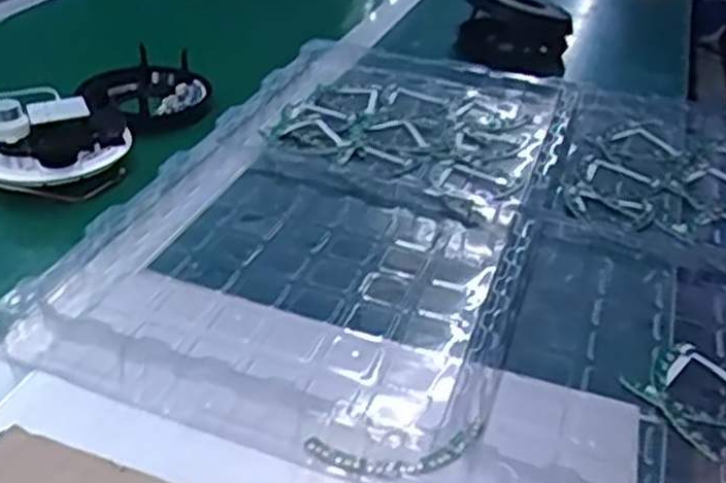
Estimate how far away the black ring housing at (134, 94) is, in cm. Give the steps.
Endpoints: (73, 93), (212, 93)
Real size ≈ 13.2 cm
Apparent size = 212 − 73 = 139 px
Focal length ≈ 830 px
Depth = focal length × real size / apparent size = 830 × 13.2 / 139 = 78.8 cm
